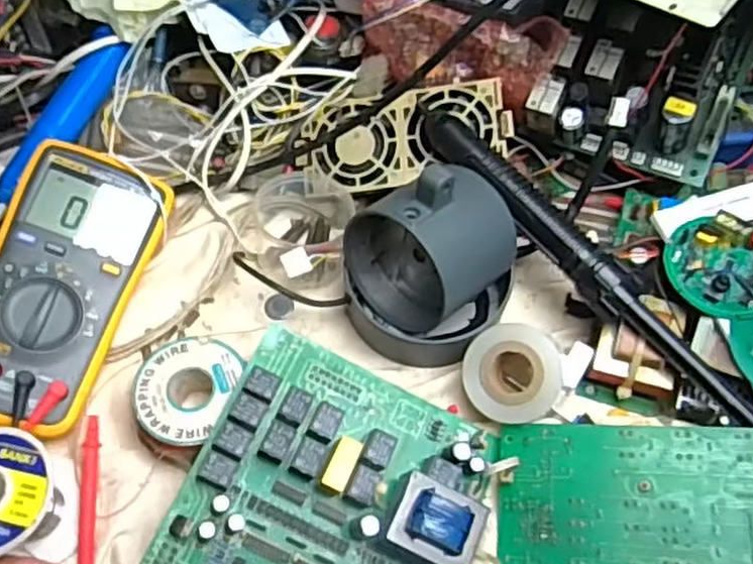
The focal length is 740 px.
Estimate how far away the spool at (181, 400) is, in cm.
44.9
